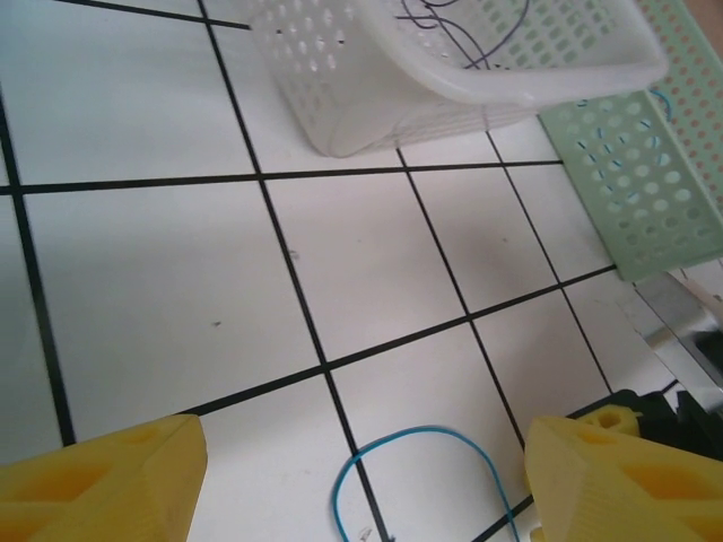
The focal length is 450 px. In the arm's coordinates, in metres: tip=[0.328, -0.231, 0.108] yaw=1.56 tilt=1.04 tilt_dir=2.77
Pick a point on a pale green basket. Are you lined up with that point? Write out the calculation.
Pale green basket: pixel (649, 183)
Going straight down, the gripper lands at: (232, 465)
Offset right in the picture: about 0.267 m
Offset up in the picture: about 0.199 m
Picture right, in the arm's axes = (cos(yaw), sin(yaw)) = (cos(1.56), sin(1.56)) = (0.011, 1.000)
Picture up, in the arm's axes = (-sin(yaw), cos(yaw)) = (-1.000, 0.011)
Move = offset right * picture right + offset up * picture up = 0.267 * (0.011, 1.000) + 0.199 * (-1.000, 0.011) = (-0.196, 0.269) m
New position = tip + move = (0.328, -0.231) + (-0.196, 0.269) = (0.132, 0.038) m
Length of the move = sqrt((-0.196)^2 + 0.269^2) = 0.333 m
Lined up (within 0.02 m)? 0.333 >= 0.02, so no
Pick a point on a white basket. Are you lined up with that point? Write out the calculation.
White basket: pixel (369, 79)
Going straight down, the gripper lands at: (232, 465)
Offset right in the picture: about 0.014 m
Offset up in the picture: about 0.136 m
Picture right, in the arm's axes = (cos(yaw), sin(yaw)) = (cos(1.56), sin(1.56)) = (0.011, 1.000)
Picture up, in the arm's axes = (-sin(yaw), cos(yaw)) = (-1.000, 0.011)
Move = offset right * picture right + offset up * picture up = 0.014 * (0.011, 1.000) + 0.136 * (-1.000, 0.011) = (-0.136, 0.015) m
New position = tip + move = (0.328, -0.231) + (-0.136, 0.015) = (0.192, -0.216) m
Length of the move = sqrt((-0.136)^2 + 0.015^2) = 0.137 m
Lined up (within 0.02 m)? 0.137 >= 0.02, so no
